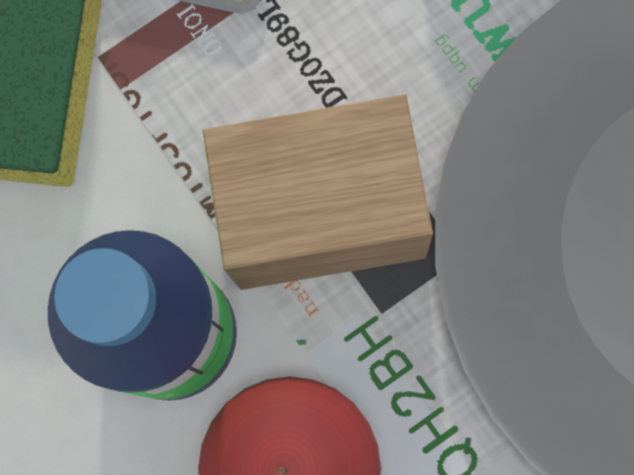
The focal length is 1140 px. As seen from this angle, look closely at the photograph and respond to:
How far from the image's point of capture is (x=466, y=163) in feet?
1.559

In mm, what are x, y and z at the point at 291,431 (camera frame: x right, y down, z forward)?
(-9, 70, 413)

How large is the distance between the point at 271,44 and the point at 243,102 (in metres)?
0.029

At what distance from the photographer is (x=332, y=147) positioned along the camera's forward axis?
1.422 feet

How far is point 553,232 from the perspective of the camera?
0.480 meters

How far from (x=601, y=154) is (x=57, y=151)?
0.228m

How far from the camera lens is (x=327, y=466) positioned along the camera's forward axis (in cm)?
41.0

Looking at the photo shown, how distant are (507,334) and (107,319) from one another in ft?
0.588

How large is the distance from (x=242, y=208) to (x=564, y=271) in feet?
0.465

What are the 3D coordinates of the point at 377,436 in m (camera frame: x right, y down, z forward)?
(0.025, 0.083, 0.473)

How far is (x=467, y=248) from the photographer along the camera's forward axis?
470mm

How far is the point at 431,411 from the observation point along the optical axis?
1.554 ft

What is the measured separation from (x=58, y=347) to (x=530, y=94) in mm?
223

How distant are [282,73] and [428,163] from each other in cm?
7.6

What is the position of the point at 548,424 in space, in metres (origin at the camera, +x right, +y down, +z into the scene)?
(0.092, 0.075, 0.456)

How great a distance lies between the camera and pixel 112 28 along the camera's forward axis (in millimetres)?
510

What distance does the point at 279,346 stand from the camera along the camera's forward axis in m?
0.482

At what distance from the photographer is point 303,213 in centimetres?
43.0
